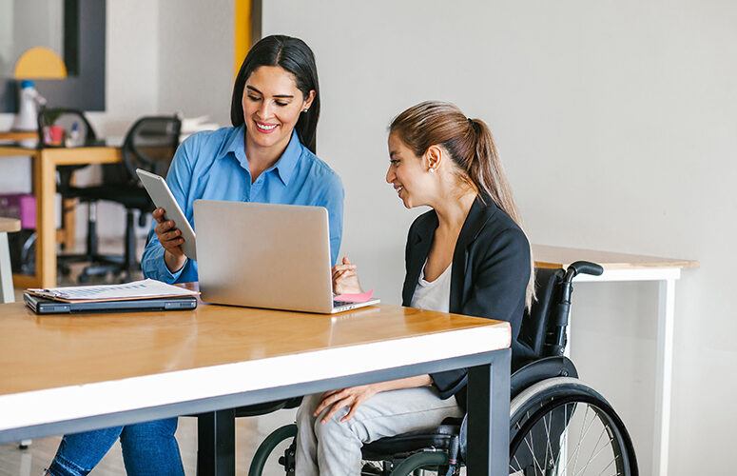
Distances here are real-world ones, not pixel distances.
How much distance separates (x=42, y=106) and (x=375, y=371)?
18.4ft

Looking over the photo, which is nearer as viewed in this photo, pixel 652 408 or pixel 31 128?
pixel 652 408

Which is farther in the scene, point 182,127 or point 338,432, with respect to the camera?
point 182,127

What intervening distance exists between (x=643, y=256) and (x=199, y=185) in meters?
1.18

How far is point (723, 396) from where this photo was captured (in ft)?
9.16

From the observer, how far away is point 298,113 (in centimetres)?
253

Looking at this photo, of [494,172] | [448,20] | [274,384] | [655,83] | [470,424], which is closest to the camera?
[274,384]

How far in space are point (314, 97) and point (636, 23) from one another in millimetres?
933

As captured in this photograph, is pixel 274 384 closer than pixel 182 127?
Yes

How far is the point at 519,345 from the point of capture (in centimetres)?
219

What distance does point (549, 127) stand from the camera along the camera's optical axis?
10.2 ft

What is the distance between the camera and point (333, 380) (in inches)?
61.8

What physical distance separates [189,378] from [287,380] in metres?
0.16

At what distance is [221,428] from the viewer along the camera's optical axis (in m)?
2.11

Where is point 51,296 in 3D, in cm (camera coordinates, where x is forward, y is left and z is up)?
(188, 54, -10)

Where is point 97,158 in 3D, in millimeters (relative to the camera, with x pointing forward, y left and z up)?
(6508, 1606, 471)

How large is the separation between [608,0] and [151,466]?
1.72 meters

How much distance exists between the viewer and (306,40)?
3.87m

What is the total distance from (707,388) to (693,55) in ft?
2.80

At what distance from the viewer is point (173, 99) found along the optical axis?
312 inches

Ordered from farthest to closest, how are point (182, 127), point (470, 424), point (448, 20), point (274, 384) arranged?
1. point (182, 127)
2. point (448, 20)
3. point (470, 424)
4. point (274, 384)

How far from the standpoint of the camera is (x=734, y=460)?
2779mm

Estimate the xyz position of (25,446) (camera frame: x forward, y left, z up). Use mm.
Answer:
(3527, 1103, -667)
